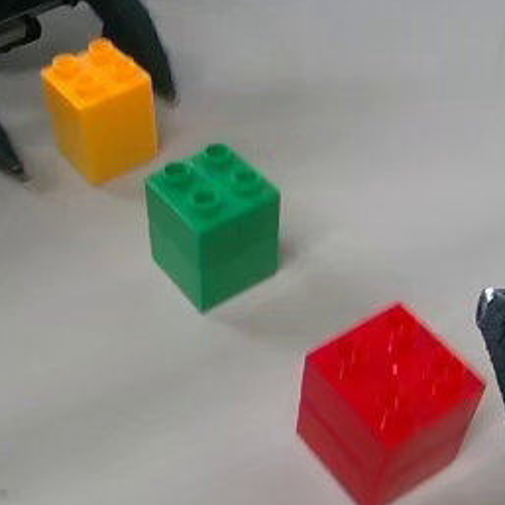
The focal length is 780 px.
Prompt: After a horizontal flip of the picture, which one should I tell a viewer is the leftmost, the green cube at (213, 207) or the red cube at (392, 399)?
A. the green cube
B. the red cube
Response: B

Prompt: A scanner reads this picture one horizontal line at a time, beginning with the top line. Which of the red cube at (392, 399) or the green cube at (213, 207) does it reach first?
A. the green cube
B. the red cube
Response: A

Prompt: Is the claim 'the red cube at (392, 399) is not on the left side of the photo' correct?
A. yes
B. no
Response: A

